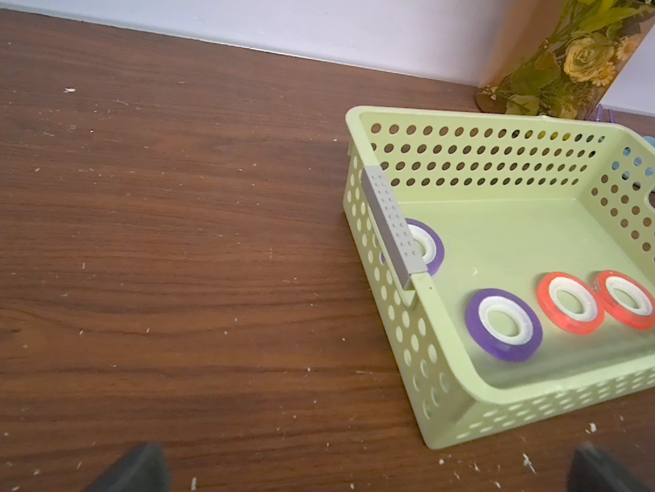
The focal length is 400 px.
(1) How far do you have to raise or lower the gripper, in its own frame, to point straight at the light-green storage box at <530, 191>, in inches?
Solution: 2.8 inches down
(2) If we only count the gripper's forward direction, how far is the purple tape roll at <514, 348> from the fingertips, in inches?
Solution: 5.8 inches
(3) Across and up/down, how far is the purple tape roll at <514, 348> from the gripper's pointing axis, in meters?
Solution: 0.098 meters right, 0.106 meters down
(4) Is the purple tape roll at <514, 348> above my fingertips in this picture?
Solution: Yes
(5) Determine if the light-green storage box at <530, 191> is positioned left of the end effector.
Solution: No
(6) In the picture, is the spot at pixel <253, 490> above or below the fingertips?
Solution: Below
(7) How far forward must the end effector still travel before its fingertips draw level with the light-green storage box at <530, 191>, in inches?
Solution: 12.7 inches
